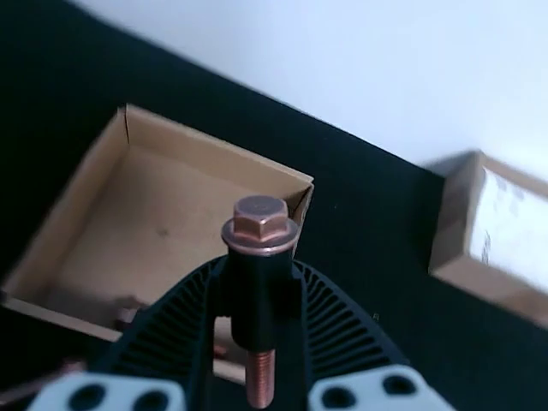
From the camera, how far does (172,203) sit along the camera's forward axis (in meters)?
0.31

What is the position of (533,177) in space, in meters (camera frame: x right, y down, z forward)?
(0.226, -0.025, 0.350)

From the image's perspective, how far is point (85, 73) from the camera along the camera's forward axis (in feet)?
1.16

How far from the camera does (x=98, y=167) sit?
11.05 inches

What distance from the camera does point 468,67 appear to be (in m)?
0.29

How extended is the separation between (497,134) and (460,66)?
7.5cm

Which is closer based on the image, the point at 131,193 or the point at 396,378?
the point at 396,378

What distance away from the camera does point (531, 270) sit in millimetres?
315

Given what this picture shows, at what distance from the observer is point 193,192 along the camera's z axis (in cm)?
32.0

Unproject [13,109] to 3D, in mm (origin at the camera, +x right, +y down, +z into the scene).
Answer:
(-223, -80, 319)

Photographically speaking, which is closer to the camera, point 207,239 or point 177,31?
point 207,239

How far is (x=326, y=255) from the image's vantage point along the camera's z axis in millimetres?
323

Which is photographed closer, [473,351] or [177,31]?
[473,351]

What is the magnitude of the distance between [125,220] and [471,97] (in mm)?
289

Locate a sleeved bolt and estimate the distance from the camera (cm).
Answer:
[259, 224], 10.7 cm

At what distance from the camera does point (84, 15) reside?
384mm

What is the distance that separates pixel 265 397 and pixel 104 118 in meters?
0.28

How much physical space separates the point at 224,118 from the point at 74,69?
0.14 m
